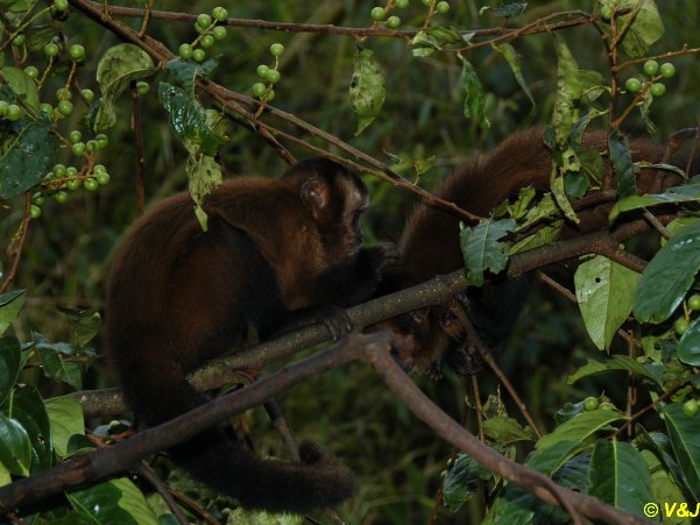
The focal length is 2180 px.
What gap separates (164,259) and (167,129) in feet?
14.7

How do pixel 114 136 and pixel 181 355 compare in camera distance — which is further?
pixel 114 136

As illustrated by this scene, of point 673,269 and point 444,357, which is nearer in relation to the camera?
point 673,269

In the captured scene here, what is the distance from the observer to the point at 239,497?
5020 mm

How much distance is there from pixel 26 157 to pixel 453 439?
1.74m

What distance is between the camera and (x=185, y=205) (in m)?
6.09

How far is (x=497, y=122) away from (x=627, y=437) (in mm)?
6797

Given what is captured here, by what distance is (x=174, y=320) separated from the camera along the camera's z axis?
18.8 ft

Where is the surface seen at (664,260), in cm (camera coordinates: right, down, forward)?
(55, 0, 384)

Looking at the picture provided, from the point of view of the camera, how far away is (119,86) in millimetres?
4609

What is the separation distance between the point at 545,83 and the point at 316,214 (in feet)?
14.0

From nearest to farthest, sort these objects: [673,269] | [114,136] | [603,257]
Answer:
[673,269] < [603,257] < [114,136]

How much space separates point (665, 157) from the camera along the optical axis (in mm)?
4646

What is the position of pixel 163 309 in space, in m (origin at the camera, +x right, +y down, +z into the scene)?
(-0.49, 0.12, 5.75)

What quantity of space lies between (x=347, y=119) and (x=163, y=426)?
8281mm

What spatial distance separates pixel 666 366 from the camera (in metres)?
4.12

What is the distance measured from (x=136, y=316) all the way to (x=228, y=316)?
366 millimetres

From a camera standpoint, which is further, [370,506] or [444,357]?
[370,506]

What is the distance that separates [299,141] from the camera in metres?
4.32

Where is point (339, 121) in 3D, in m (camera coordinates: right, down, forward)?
(-0.05, -0.74, 11.44)

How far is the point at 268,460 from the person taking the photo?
5.14 meters

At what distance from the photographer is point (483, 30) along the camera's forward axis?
13.6 feet

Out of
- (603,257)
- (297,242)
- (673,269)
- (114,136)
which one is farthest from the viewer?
(114,136)
